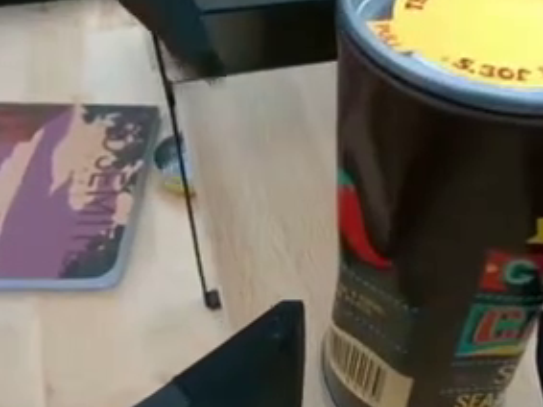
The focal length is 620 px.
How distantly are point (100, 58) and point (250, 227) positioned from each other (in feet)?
1.200

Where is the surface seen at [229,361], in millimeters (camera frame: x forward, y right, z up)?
(81, -5, -20)

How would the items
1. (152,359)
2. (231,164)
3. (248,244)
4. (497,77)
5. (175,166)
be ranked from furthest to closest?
(175,166)
(152,359)
(231,164)
(248,244)
(497,77)

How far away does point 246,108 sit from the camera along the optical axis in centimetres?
23.7

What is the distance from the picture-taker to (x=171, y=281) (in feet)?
1.211

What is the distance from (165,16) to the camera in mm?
152

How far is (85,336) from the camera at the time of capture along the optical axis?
0.347 m

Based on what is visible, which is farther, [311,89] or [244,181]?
[311,89]

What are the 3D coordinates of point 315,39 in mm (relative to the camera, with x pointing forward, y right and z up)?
(247, 18, 64)

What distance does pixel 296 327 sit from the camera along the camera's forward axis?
9.5 centimetres

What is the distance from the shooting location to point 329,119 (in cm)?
23.1

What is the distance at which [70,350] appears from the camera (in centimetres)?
34.2

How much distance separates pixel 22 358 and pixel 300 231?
211 mm

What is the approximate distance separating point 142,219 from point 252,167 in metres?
0.201

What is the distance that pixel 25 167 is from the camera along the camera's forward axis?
16.80 inches

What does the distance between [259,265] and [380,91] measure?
10.5 cm

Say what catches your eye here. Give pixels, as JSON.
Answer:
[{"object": "can", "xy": [490, 185]}]

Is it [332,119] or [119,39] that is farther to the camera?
[119,39]
